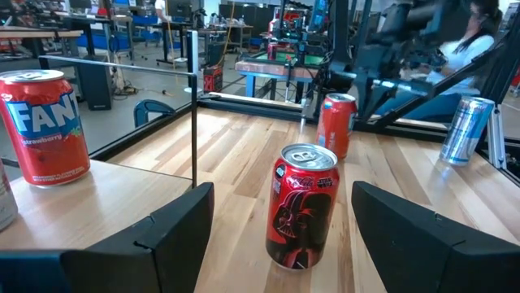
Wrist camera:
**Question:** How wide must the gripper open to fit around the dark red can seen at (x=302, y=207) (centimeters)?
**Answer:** 6.0 centimeters

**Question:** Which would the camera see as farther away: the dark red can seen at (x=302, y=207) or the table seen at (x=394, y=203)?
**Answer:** The dark red can

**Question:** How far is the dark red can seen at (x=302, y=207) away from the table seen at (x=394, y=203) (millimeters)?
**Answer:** 159 millimeters

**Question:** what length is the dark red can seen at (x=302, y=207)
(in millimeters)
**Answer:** 130 millimeters

